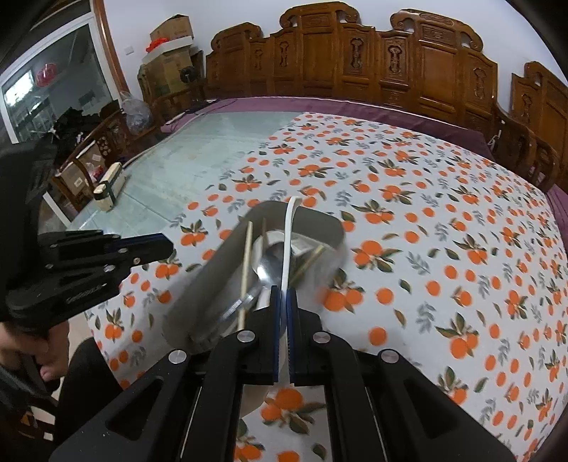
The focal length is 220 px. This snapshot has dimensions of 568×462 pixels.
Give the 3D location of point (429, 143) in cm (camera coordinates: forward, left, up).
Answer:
(43.2, -37.8, 25.1)

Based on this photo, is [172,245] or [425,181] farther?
[425,181]

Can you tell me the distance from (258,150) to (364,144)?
0.820 feet

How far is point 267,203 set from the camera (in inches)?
10.95

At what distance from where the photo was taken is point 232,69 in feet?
4.234

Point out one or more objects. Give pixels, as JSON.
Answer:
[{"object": "slim white ladle handle", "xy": [288, 245]}]

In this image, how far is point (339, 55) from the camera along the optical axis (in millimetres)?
890

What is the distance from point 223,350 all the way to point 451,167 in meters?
0.532

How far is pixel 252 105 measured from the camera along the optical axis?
1165mm

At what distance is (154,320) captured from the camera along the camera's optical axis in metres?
0.249

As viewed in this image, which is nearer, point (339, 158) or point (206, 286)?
point (206, 286)

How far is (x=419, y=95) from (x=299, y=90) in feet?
2.436

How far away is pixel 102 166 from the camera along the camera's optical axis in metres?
0.840

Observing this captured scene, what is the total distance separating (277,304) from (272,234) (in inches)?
6.67

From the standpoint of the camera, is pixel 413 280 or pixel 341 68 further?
pixel 341 68

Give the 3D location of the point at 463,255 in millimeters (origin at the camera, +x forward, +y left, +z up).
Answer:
(234, -258, -22)

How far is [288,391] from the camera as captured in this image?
18.0 centimetres

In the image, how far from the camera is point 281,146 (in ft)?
1.584
